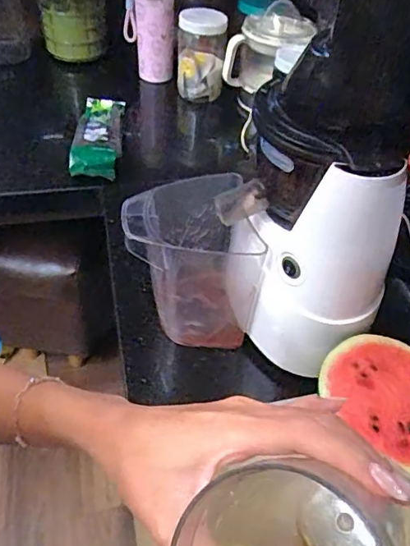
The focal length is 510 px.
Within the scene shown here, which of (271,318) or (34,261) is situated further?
(34,261)

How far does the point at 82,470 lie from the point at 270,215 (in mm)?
1055

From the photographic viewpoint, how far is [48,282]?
1149 mm

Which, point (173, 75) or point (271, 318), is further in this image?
point (173, 75)

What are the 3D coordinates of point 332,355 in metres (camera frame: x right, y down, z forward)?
(0.125, 0.081, 0.497)

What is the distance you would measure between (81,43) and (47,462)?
102.0cm

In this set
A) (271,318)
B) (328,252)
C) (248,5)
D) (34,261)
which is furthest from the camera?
(34,261)

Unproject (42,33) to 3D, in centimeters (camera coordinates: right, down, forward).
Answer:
(-33.5, -49.5, 108.5)

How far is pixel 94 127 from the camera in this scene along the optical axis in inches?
34.19

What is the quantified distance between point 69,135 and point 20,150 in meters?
0.12

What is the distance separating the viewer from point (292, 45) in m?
0.90

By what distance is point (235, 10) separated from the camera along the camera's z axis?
105.0cm

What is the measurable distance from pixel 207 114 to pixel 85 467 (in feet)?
3.02

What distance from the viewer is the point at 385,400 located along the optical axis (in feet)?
1.50

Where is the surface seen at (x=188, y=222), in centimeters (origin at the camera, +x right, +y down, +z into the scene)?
(-2.0, -6.2, 63.1)

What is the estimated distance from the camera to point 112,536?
121.9 cm

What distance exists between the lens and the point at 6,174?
122.7cm

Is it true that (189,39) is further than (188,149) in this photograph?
No

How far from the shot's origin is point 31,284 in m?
1.17

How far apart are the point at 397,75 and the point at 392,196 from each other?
21.9cm

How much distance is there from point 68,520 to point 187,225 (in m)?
0.97

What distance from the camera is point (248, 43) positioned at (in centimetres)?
95.0

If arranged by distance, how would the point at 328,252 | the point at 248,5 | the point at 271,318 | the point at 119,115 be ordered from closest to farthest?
the point at 328,252
the point at 271,318
the point at 119,115
the point at 248,5
